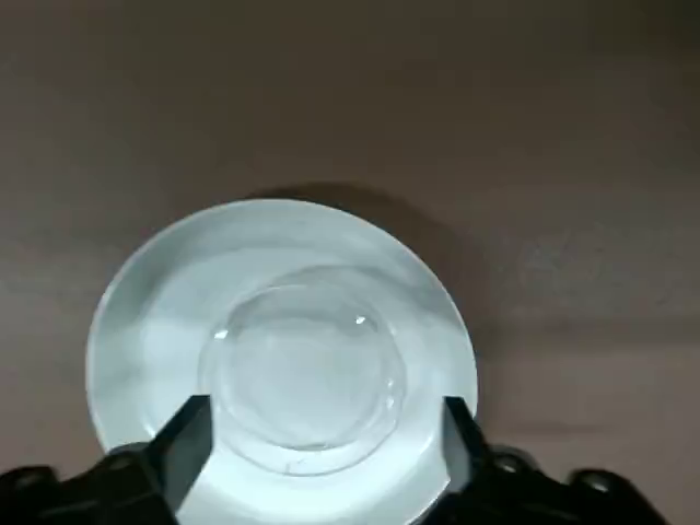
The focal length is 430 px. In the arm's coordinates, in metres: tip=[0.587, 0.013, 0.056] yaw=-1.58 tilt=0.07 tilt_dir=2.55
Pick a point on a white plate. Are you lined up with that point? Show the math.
White plate: at (161, 306)
Where the gripper would land: (341, 351)
Offset right in the picture ≈ -0.086 m
Offset up in the picture ≈ 0.023 m
Picture right, in the arm's axes = (cos(yaw), sin(yaw)) = (cos(-1.58), sin(-1.58)) = (-0.009, -1.000)
Picture up, in the arm's axes = (-sin(yaw), cos(yaw)) = (1.000, -0.009)
Move = offset right × picture right + offset up × picture up = -0.086 × (-0.009, -1.000) + 0.023 × (1.000, -0.009) = (0.024, 0.086) m
Target = tip + move = (0.587, 0.013) + (0.024, 0.086) = (0.611, 0.099) m
Distance to move = √(0.024² + 0.086²) = 0.089 m
Lined up (within 0.02 m)? 0.089 ≥ 0.02, so no
